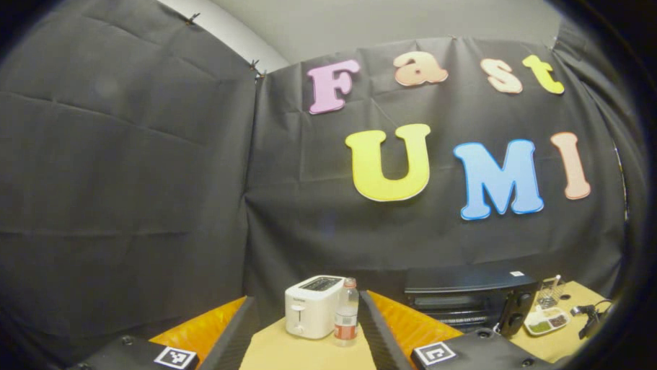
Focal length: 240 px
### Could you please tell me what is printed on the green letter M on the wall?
The letter M is actually blue, and nothing appears to be printed on it.

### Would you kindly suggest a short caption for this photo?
Robot gripper facing a tabletop and colourful letters

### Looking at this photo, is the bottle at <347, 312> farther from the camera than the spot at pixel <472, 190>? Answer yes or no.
no

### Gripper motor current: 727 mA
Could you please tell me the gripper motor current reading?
The gripper motor current is 727 mA.

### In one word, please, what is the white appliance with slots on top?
Toaster

